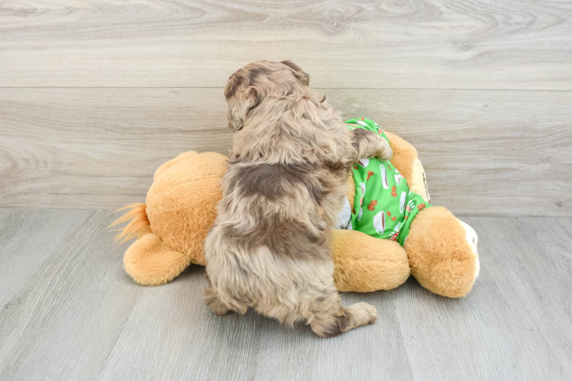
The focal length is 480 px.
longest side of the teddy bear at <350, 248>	16.5in
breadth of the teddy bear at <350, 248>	7.5in
